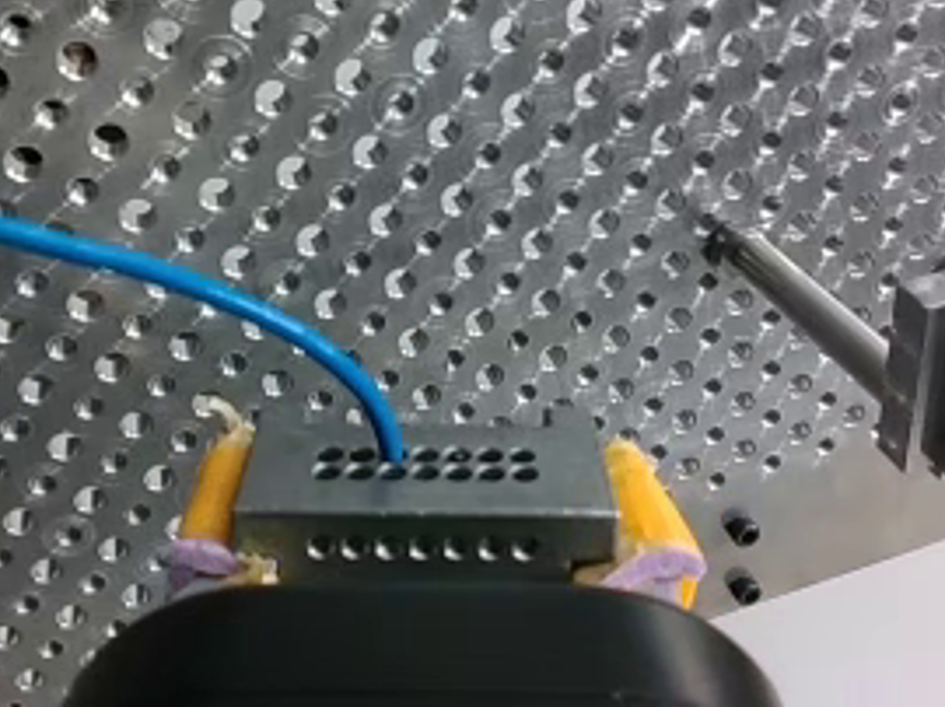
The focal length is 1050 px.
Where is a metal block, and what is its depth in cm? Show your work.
Position in the image: (488, 509)
Edges: (239, 504), (610, 504)
Size in the image = 610 - 239 = 371 px
Actual size ≈ 3.9 cm
Distance = focal length × actual size / size in the image = 1050 × 3.9 / 371 = 11.0 cm
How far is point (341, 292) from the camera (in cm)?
28.6
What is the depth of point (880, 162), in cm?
30.7
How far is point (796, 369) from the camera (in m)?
0.341
